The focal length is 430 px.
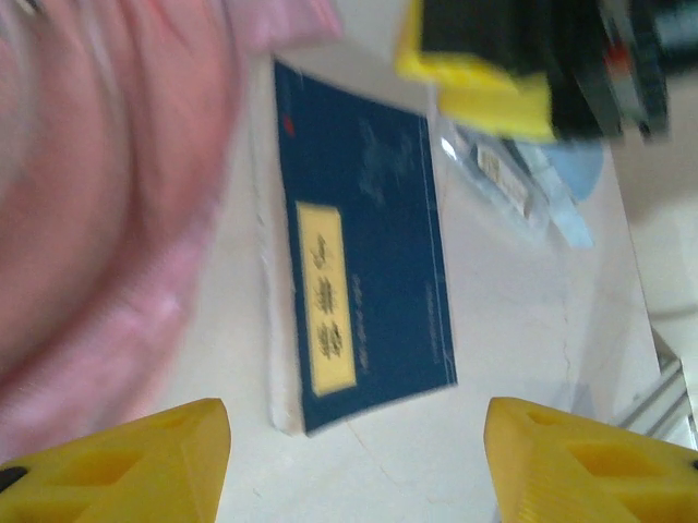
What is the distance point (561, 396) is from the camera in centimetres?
35.8

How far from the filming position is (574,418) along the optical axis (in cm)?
7.9

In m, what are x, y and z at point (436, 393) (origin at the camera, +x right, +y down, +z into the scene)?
(0.056, 0.087, 0.276)

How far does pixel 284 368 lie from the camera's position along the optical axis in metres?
0.215

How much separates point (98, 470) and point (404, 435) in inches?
8.26

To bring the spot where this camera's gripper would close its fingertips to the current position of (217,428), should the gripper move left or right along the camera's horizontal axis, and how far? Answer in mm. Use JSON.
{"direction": "left", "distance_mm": 29}

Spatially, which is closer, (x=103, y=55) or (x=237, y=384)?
(x=103, y=55)

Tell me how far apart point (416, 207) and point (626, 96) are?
0.480 ft

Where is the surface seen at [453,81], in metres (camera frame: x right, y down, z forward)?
(0.041, -0.071, 0.171)

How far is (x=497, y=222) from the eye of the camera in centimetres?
33.9

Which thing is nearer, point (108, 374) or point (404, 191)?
point (108, 374)

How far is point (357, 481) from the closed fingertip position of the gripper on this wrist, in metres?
0.163

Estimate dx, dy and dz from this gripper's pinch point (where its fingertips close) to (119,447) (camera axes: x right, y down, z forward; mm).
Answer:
(-41, -3, -22)

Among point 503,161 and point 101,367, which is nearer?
point 101,367

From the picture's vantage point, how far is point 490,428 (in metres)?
0.092

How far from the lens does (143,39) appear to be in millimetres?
146

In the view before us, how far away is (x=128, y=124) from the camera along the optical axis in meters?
0.133

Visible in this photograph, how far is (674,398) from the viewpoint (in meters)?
0.496

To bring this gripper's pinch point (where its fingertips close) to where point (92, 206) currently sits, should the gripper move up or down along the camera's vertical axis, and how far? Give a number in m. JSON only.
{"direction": "up", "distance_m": 0.050}

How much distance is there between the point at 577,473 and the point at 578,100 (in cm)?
17.1

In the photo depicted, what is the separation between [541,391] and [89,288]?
0.333m

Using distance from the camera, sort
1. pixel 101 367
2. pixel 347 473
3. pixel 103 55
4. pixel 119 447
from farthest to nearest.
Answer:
pixel 347 473 > pixel 101 367 > pixel 103 55 > pixel 119 447

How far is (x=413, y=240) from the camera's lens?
0.917ft

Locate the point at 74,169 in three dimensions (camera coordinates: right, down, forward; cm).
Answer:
(-7.6, -2.5, 11.7)

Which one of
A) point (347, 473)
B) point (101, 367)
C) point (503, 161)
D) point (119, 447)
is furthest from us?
point (503, 161)

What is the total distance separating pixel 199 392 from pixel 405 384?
0.121 meters

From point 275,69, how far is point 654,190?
497 mm
